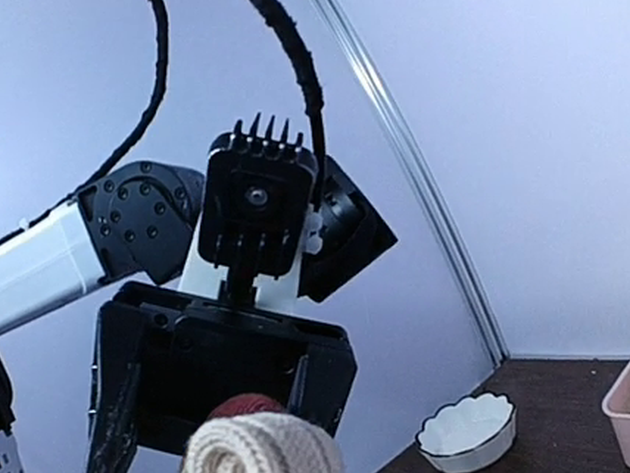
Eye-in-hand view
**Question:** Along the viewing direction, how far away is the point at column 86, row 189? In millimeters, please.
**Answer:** 263 millimetres

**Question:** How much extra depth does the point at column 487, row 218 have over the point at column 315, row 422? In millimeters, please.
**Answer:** 633 millimetres

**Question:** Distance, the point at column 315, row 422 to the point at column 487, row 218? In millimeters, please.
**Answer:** 700 millimetres

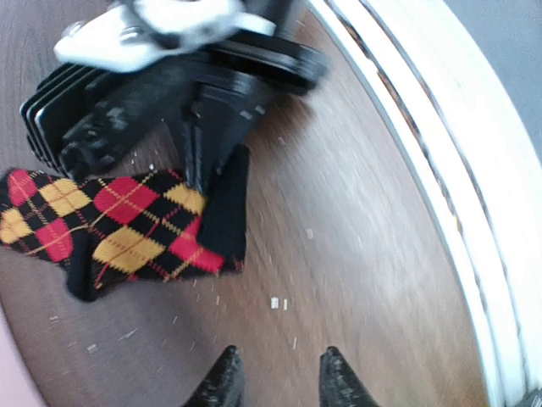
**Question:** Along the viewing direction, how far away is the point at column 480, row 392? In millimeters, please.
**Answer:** 173 millimetres

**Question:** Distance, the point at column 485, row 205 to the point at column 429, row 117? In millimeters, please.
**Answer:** 82 millimetres

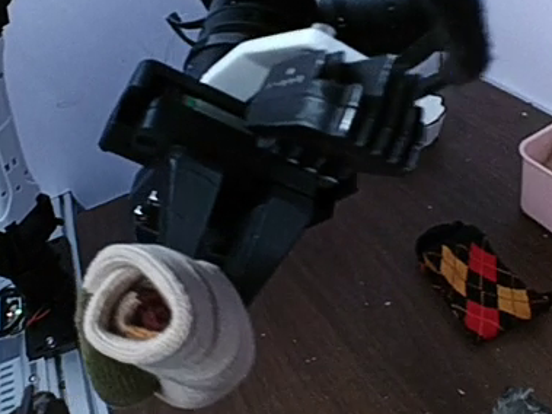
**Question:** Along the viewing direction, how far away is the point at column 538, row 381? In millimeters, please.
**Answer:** 374 millimetres

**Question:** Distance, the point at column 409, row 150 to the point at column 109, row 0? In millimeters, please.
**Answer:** 617 millimetres

